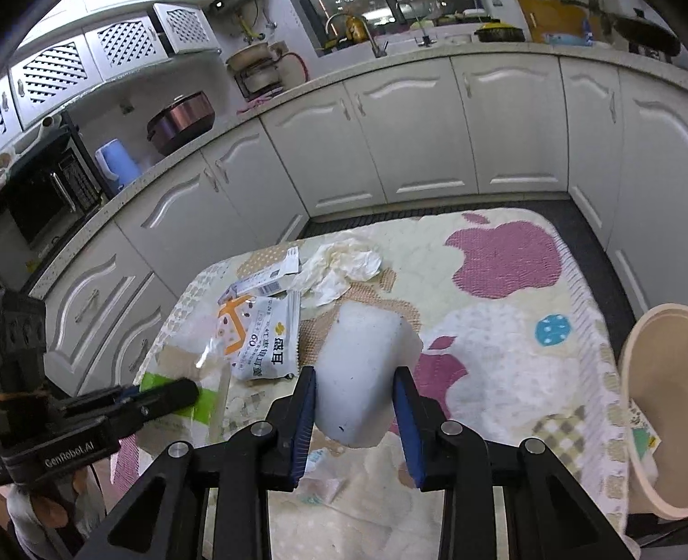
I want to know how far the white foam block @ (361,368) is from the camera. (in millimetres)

about 103 mm

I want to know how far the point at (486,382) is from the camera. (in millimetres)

about 174 mm

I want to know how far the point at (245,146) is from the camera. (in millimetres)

about 1115 mm

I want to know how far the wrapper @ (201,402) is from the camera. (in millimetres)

about 153 mm

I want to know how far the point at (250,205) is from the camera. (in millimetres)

about 1153 mm

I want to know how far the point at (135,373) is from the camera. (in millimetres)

about 626 mm

